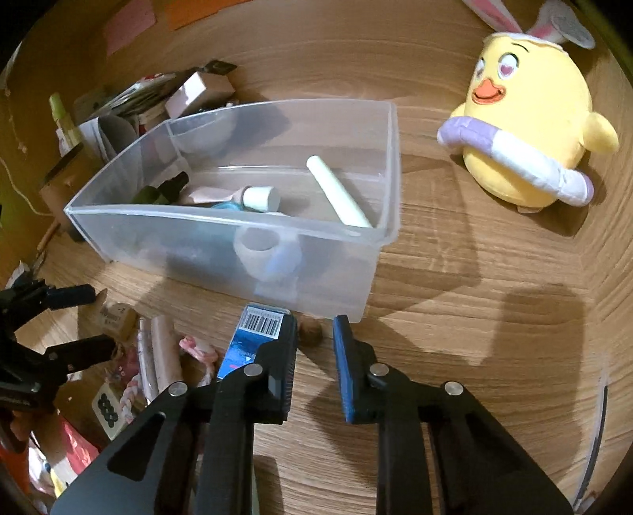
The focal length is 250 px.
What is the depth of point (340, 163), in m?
0.219
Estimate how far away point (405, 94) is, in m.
0.235
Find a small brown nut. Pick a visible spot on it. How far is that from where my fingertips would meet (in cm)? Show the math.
Where the fingertips would meet: at (314, 331), depth ~ 12.9 cm
Small brown nut: at (311, 331), depth ~ 13.2 cm
Forward = object depth - fingertip depth = 13.2 - 12.9 = 0.3 cm
Right of the fingertips ~ -0.2 cm
Down from the fingertips ~ 0.1 cm
Distance = sqrt(forward**2 + right**2 + down**2) = sqrt(0.3**2 + (-0.2)**2 + 0.1**2) = 0.4 cm
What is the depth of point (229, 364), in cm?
11.5
